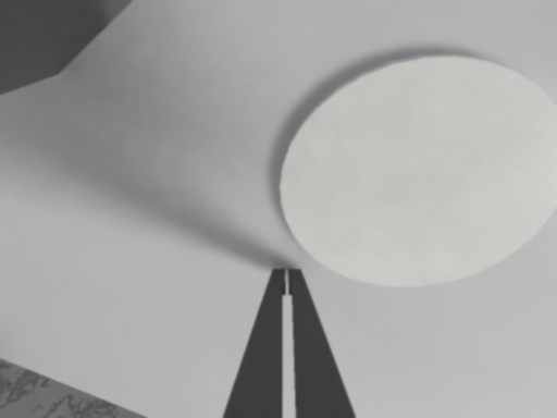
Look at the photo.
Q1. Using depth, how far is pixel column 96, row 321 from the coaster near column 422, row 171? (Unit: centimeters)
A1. That's roughly 22.3 centimeters.

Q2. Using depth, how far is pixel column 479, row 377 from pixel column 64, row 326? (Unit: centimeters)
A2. That's roughly 27.4 centimeters.

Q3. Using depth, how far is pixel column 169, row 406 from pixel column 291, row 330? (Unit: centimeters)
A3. That's roughly 18.2 centimeters.

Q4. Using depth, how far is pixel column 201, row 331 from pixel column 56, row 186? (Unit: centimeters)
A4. That's roughly 11.8 centimeters.

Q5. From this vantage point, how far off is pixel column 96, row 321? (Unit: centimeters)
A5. Maybe 21.6 centimeters.

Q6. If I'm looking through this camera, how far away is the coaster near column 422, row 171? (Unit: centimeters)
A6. Looks like 11.0 centimeters.

